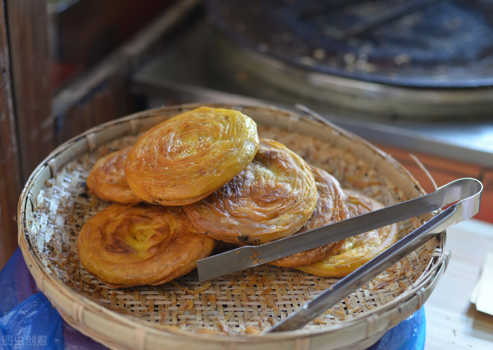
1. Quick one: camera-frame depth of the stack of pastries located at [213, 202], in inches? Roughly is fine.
approx. 21 inches
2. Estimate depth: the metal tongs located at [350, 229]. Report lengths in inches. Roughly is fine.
approx. 21 inches
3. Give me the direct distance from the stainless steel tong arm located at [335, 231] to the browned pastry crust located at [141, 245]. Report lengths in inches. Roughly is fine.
approx. 6 inches
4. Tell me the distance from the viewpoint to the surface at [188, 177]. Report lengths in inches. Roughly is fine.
approx. 21 inches
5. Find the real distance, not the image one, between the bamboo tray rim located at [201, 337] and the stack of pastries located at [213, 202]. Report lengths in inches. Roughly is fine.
approx. 5 inches
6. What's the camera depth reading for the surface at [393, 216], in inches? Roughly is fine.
approx. 22 inches
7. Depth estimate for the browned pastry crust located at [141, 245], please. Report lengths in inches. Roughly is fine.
approx. 22 inches
